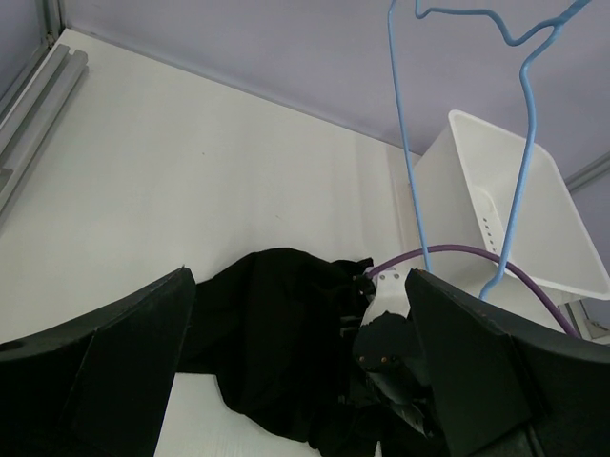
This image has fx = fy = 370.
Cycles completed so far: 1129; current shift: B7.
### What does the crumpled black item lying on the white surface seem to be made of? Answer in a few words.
Soft black fabric

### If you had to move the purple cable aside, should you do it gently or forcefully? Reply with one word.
Gently

### Which is at less depth: the spot at (10, 224) or the spot at (159, 374)?
The spot at (159, 374).

### For the basket at (534, 219) and the spot at (588, 268), which is farther from the camera?
The basket at (534, 219).

### Can you tell if the spot at (464, 122) is more than 54 centimetres away from the camera? Yes or no?
Yes.

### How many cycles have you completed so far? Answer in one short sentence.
I have completed 1129 cycles so far.

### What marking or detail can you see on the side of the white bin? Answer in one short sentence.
There is a cluster of small dark holes or dots on its side.

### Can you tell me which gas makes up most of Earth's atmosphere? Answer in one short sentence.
Nitrogen makes up most of Earth's atmosphere.

### The spot at (234, 323) — depth, in centimeters? Roughly is fine.
Around 44 centimetres.

